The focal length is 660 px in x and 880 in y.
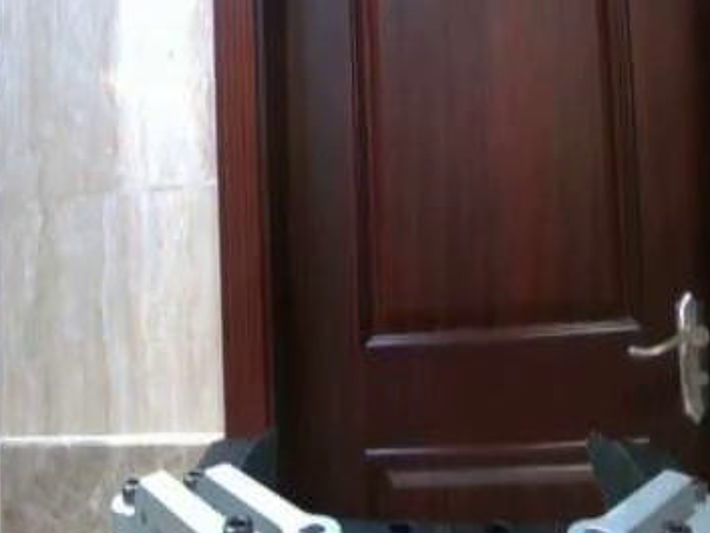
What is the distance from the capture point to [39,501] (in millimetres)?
1060

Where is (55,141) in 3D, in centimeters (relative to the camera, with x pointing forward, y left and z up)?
(109.1, 48.3, 15.2)

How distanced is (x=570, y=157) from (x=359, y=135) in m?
0.346

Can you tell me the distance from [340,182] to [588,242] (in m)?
0.409

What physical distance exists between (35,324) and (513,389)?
0.768 metres

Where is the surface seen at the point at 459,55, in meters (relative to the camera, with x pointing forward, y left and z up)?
(1.065, -0.173, 0.261)

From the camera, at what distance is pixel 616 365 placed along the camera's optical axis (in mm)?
1013

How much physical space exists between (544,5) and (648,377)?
1.561 ft

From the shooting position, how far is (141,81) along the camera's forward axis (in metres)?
1.071

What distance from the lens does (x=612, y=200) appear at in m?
1.016

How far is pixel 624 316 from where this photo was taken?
1.013 m

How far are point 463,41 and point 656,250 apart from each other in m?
0.398

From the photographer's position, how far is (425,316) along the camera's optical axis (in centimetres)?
107.1

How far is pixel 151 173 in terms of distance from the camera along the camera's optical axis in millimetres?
1061

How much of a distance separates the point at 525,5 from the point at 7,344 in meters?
0.931

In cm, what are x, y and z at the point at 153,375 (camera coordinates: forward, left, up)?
(105.0, 31.0, -12.6)

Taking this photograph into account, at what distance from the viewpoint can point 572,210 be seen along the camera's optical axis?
102.8cm

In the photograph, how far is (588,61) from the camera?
1.026m
